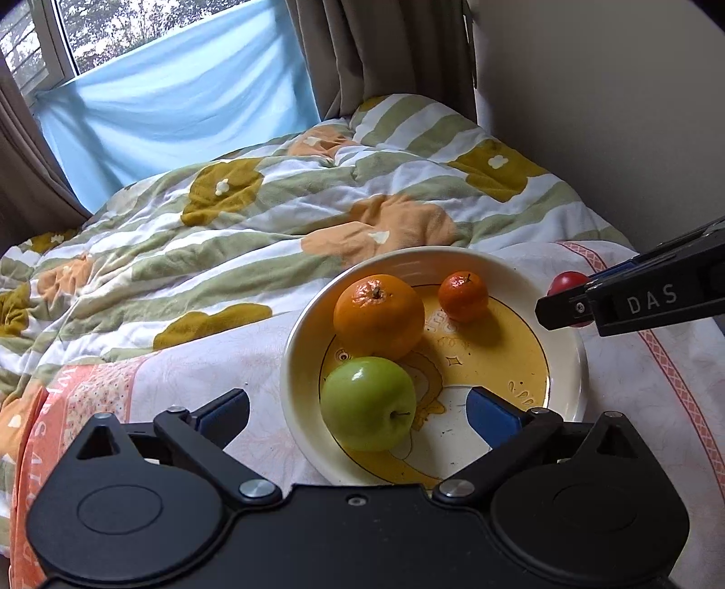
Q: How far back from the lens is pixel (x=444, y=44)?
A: 90.0 cm
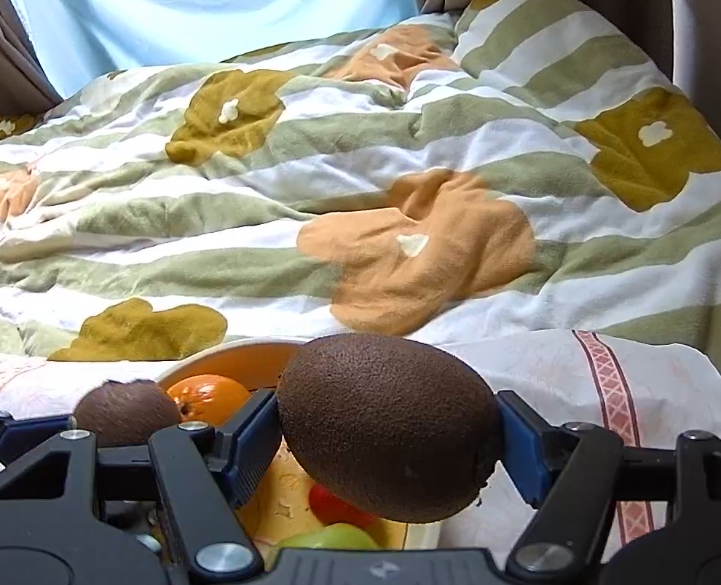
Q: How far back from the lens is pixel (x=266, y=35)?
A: 131.2 cm
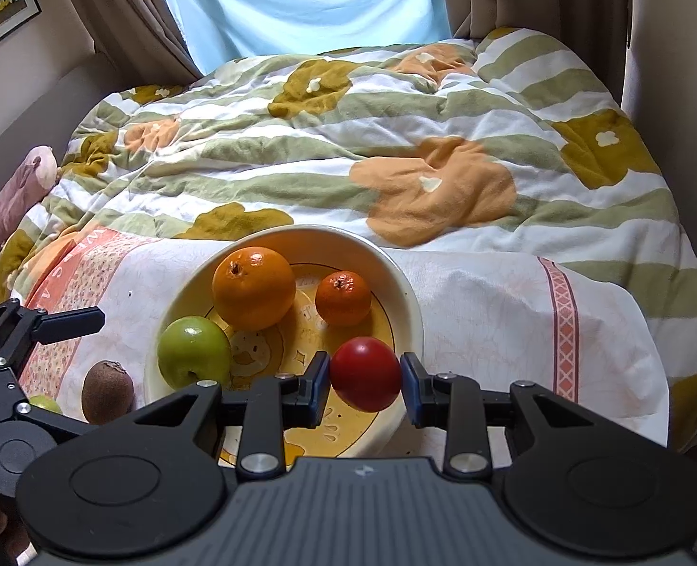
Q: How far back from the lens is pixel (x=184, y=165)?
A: 79.2 cm
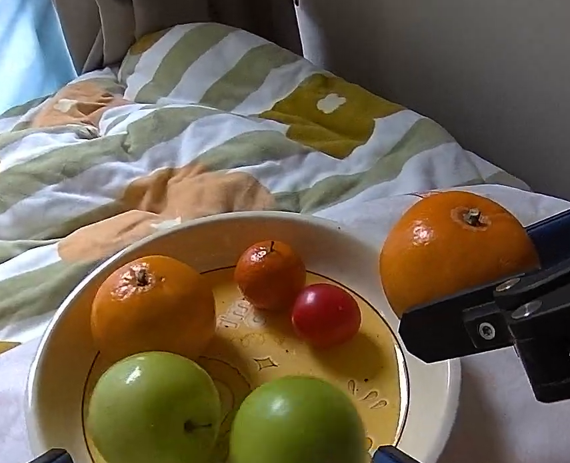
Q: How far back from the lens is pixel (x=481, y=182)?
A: 60.7 cm
